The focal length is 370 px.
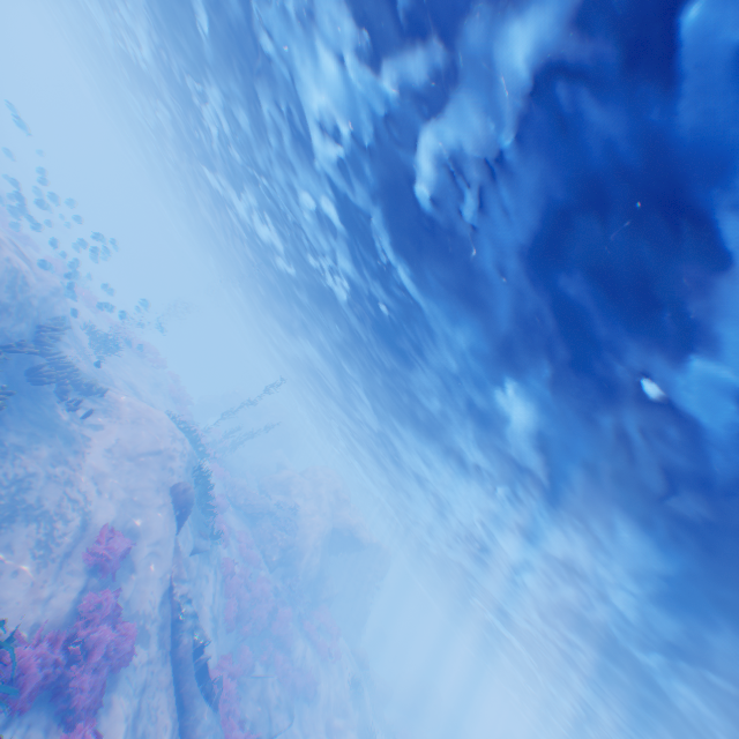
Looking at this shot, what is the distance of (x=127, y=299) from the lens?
62406mm

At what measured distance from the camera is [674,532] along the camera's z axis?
8875mm

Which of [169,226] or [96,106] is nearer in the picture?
[96,106]

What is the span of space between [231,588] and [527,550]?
45.4 ft

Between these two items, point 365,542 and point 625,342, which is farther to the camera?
point 365,542

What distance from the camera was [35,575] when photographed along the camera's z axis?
28.4 feet

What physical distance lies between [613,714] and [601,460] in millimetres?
19796

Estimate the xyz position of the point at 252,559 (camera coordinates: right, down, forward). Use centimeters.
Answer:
(-685, 1111, 2161)

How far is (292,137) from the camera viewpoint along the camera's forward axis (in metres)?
13.3

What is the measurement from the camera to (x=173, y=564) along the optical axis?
13203mm

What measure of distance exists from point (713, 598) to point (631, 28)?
12.0 metres

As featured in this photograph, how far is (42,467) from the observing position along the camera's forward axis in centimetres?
1042

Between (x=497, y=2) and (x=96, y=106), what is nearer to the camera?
(x=497, y=2)

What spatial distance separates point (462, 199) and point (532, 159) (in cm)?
200

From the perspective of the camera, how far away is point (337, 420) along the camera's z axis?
124ft

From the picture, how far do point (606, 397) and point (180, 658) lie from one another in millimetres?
14192

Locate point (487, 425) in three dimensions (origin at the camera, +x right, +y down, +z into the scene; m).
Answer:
(4.27, 2.02, 13.33)

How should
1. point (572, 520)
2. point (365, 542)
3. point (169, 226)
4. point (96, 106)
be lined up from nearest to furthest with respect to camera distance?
point (572, 520)
point (365, 542)
point (96, 106)
point (169, 226)

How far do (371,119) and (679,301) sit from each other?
8.08m

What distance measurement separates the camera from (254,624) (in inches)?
776

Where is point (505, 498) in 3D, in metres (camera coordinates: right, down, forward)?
(5.71, 5.42, 15.55)

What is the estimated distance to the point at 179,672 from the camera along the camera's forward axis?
11133mm

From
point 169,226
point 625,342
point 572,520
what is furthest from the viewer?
point 169,226
